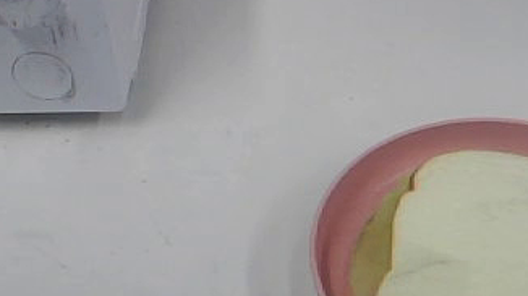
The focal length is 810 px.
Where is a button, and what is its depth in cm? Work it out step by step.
Pixel: (42, 75)
Endpoints: (13, 76), (72, 76)
Size in pixels = 72 − 13 = 59 px
Physical size ≈ 3.5 cm
Distance from the camera = focal length × physical size / size in pixels = 810 × 3.5 / 59 = 48.1 cm
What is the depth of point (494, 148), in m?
0.483
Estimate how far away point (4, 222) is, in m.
0.483
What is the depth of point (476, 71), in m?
0.572
